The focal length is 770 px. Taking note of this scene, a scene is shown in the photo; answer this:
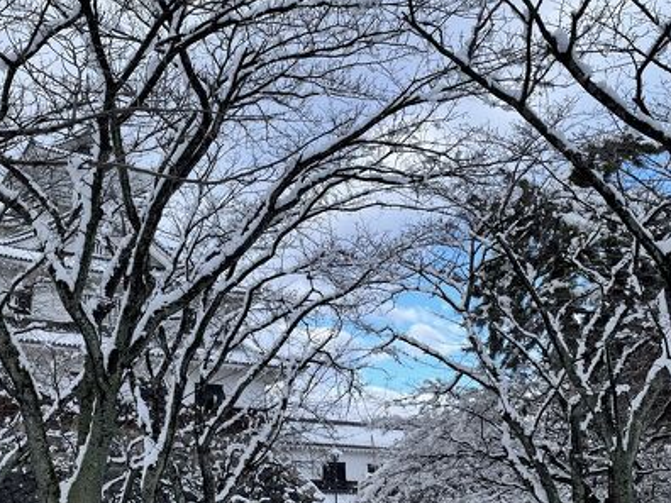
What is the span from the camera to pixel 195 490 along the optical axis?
73.9 feet

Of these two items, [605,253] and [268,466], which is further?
[268,466]

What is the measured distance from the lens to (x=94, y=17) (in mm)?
6557

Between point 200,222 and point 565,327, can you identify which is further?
point 565,327

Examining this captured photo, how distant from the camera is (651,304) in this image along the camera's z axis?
1224cm

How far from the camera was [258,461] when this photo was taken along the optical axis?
15136 millimetres

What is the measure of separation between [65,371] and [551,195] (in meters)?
14.4

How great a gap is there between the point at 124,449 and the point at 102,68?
17.3 metres

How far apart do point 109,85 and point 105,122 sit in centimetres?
37

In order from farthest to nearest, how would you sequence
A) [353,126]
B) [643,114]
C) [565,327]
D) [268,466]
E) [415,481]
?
[268,466] > [415,481] > [565,327] > [353,126] > [643,114]

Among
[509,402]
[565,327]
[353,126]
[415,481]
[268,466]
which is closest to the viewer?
[353,126]

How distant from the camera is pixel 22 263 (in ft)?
72.7

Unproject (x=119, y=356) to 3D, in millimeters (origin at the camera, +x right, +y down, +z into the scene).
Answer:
(-2024, 984, 7029)

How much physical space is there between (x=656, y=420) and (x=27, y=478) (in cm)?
1847

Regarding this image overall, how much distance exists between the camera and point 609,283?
40.9 ft

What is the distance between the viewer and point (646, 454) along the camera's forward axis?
18921mm

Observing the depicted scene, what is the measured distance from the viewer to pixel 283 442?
20.3 m

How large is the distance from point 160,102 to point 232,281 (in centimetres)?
270

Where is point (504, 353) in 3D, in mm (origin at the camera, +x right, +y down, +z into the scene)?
(4620, 2813, 21493)

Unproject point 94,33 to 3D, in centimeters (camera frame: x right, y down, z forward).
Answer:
(-211, -191, 659)

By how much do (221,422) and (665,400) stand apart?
382 inches

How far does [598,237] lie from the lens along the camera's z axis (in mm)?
14431
